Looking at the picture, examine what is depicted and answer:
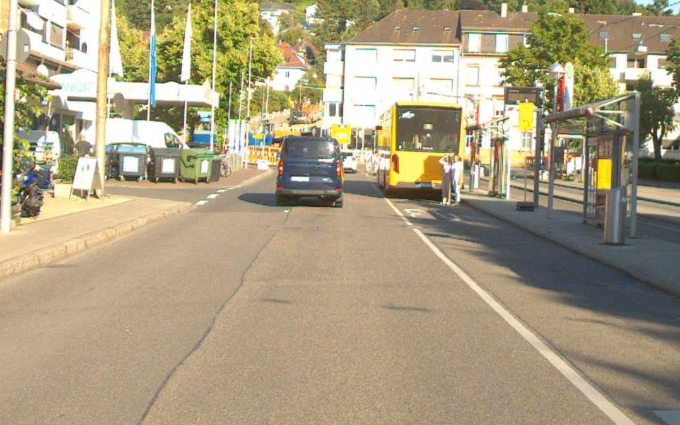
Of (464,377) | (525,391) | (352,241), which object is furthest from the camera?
(352,241)

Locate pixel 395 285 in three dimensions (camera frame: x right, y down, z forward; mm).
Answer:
(693, 859, 12643)

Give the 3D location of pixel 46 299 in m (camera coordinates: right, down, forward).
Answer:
(-3.18, 0.90, 11.15)

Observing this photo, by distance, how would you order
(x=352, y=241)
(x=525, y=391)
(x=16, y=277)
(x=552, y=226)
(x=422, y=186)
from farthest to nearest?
(x=422, y=186), (x=552, y=226), (x=352, y=241), (x=16, y=277), (x=525, y=391)

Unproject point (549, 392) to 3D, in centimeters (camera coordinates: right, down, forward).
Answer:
(142, 116, 696)

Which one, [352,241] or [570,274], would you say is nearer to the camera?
[570,274]

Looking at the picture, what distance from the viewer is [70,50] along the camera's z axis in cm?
6765

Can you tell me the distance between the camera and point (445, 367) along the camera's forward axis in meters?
7.63

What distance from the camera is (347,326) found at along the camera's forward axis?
9543 mm

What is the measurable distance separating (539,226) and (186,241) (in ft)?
27.7

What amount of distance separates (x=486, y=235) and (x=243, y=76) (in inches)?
2297

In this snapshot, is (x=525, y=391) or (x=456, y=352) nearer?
(x=525, y=391)

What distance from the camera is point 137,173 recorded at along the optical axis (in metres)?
43.5

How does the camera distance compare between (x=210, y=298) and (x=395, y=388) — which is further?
(x=210, y=298)

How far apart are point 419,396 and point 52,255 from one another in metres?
9.69

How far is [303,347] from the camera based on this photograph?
27.8 ft

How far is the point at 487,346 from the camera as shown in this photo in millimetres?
8601

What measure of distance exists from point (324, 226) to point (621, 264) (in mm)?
8414

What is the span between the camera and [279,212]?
88.7 feet

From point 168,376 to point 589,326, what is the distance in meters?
4.47

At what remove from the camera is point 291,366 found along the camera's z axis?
7674 millimetres

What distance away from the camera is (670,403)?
675cm

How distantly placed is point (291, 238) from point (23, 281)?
716 centimetres
